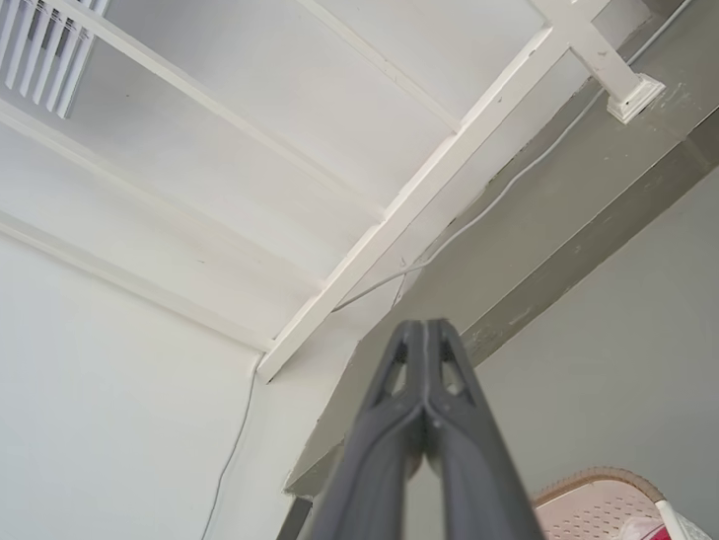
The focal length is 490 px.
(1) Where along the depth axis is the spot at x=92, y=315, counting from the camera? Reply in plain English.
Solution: It's 0.93 metres away.
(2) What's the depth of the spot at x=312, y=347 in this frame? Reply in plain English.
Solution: 1.09 metres from the camera.
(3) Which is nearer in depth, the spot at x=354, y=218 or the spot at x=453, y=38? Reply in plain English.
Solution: The nearer one is the spot at x=453, y=38.
